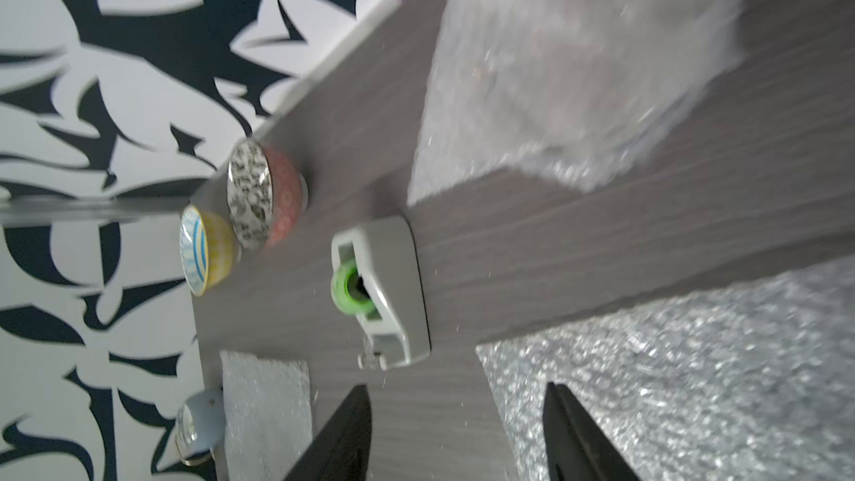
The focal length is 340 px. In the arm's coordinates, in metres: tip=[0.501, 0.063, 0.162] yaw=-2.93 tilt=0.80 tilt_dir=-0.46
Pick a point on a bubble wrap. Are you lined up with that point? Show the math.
Bubble wrap: pixel (784, 388)
Where the gripper would land if it went straight down: (617, 295)
Offset right in the picture ≈ 0.074 m
Offset up in the picture ≈ -0.028 m
Picture right, in the arm's axes = (cos(yaw), sin(yaw)) = (cos(-2.93), sin(-2.93)) = (-0.978, -0.210)
Picture up, in the arm's axes = (-sin(yaw), cos(yaw)) = (0.210, -0.978)
Move = offset right × picture right + offset up × picture up = 0.074 × (-0.978, -0.210) + (-0.028) × (0.210, -0.978) = (-0.078, 0.012) m
New position = tip + move = (0.501, 0.063) + (-0.078, 0.012) = (0.423, 0.075) m
Distance to move = √((-0.078)² + 0.012²) = 0.079 m
Lined up (within 0.02 m)? 0.079 ≥ 0.02, so no
